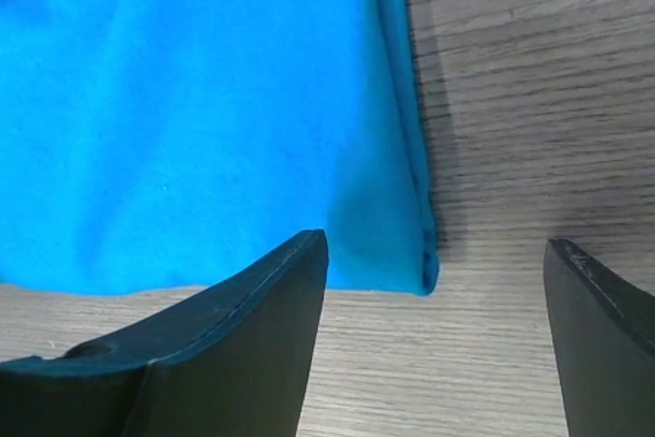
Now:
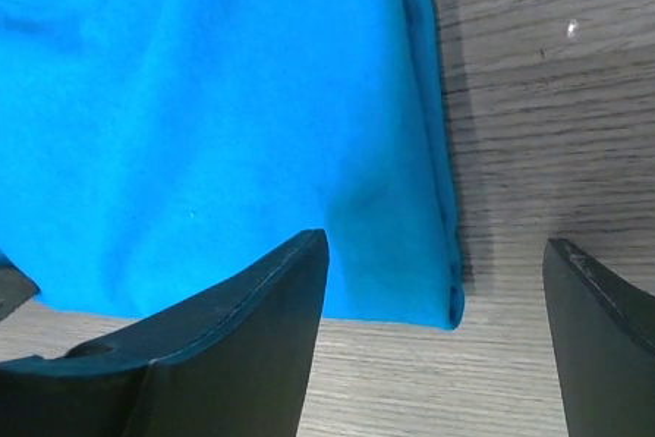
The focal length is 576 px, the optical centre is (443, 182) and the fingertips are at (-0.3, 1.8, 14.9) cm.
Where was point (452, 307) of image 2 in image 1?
[425, 273]
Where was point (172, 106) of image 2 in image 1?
[139, 76]
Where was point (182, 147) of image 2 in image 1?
[154, 118]
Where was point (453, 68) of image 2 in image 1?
[423, 30]
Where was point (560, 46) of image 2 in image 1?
[529, 4]
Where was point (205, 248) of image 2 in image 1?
[179, 221]
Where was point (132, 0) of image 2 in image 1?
out of view
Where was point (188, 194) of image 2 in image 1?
[160, 166]
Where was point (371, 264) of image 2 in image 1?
[346, 235]
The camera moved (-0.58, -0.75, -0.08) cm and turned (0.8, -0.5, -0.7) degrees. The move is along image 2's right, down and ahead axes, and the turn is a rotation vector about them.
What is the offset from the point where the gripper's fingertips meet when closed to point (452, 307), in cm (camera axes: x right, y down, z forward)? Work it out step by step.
In image 1: (425, 273)
Lens distortion: small
Corrected for the turn = (425, 273) rotated by (-0.8, 0.5, 0.7) degrees = (429, 281)
Parallax in y = 281 − 307 = -26 px
Pixels from centre = 281 − 182 = 99 px
Depth = (focal length × move down − pixels from centre × move ahead) ÷ parallax = (576 × (-0.75) − 99 × (-0.08)) ÷ (-26) = (-432 − (-7.92)) ÷ (-26) = -424.08 ÷ (-26) = 16.3 cm
Right of the camera = (x − centre x) × depth ÷ focal length = (452 − 443) × 16.3 ÷ 576 = 0.3 cm
Down from the camera = (y − centre y) × depth ÷ focal length = (307 − 182) × 16.3 ÷ 576 = 3.5 cm
From the fingertips = (right, down, depth) − fingertips = (0.3, 3.5, 16.3) − (-0.3, 1.8, 14.9) = (0.6, 1.7, 1.4) cm
Between the fingers? no
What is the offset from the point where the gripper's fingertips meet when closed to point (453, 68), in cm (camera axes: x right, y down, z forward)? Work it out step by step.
In image 1: (423, 30)
Lens distortion: small
Corrected for the turn = (423, 30) rotated by (-0.8, 0.5, 0.7) degrees = (430, 38)
Parallax in y = 38 − 68 = -30 px
Pixels from centre = 38 − 182 = -144 px
Depth = (focal length × move down − pixels from centre × move ahead) ÷ parallax = (576 × (-0.75) − (-144) × (-0.08)) ÷ (-30) = (-432 − 11.52) ÷ (-30) = -443.52 ÷ (-30) = 14.8 cm
Right of the camera = (x − centre x) × depth ÷ focal length = (453 − 443) × 14.8 ÷ 576 = 0.3 cm
Down from the camera = (y − centre y) × depth ÷ focal length = (68 − 182) × 14.8 ÷ 576 = -2.9 cm
From the fingertips = (right, down, depth) − fingertips = (0.3, -2.9, 14.8) − (-0.3, 1.8, 14.9) = (0.6, -4.7, -0.1) cm
Between the fingers? no
